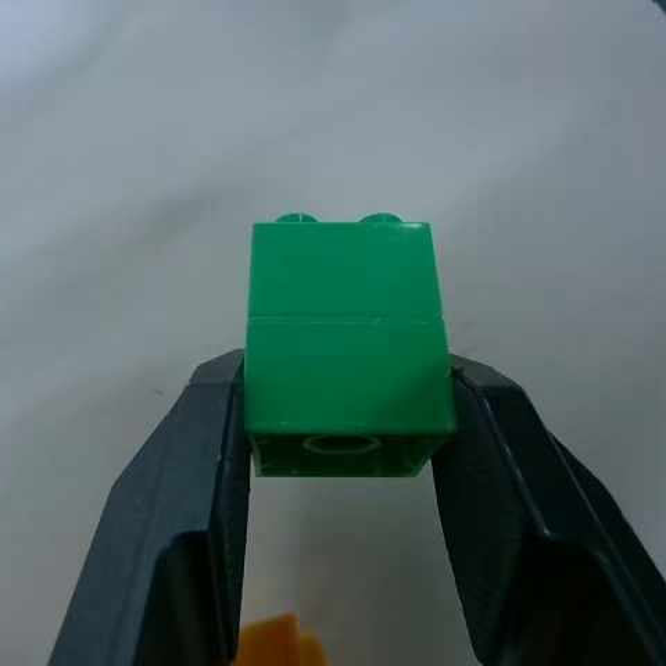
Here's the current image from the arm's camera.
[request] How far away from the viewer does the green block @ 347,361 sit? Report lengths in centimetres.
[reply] 8.3 cm
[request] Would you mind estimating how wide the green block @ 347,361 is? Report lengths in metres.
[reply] 0.031 m
